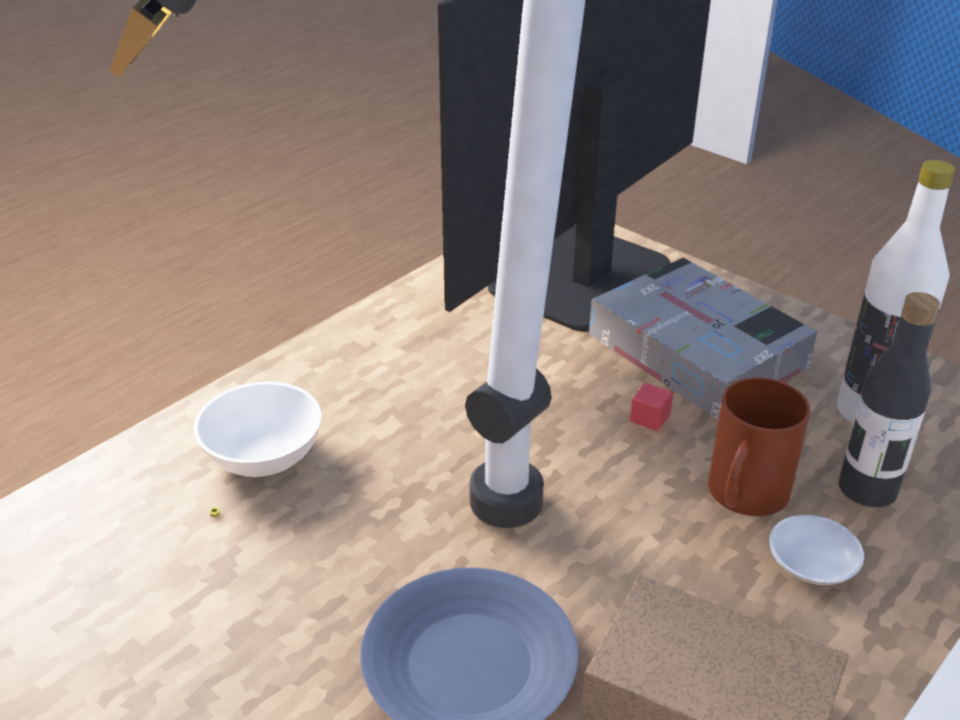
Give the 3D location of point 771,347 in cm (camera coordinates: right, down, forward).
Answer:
(33.2, -1.4, 122.6)

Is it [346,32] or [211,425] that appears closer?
[211,425]

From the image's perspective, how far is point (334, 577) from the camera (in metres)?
1.018

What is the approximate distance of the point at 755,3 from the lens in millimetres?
3379

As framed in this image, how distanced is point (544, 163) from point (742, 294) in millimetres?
558

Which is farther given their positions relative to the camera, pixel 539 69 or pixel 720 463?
pixel 720 463

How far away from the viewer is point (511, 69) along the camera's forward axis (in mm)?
1130

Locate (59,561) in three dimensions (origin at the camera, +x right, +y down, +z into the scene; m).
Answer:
(-0.403, 0.193, 1.034)

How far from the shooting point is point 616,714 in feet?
2.824

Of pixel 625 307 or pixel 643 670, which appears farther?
pixel 625 307

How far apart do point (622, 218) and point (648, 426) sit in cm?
225.2

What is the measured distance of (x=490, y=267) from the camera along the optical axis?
1.244 m

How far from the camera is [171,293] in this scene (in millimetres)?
3019

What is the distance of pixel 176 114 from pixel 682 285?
3112mm

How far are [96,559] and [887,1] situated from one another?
144.25 inches

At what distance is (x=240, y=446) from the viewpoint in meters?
1.162

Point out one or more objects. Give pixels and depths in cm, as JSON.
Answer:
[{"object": "bottle", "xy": [891, 409], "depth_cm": 102.2}, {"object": "box", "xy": [699, 332], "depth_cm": 124.9}]

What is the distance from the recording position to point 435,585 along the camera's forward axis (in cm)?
98.7
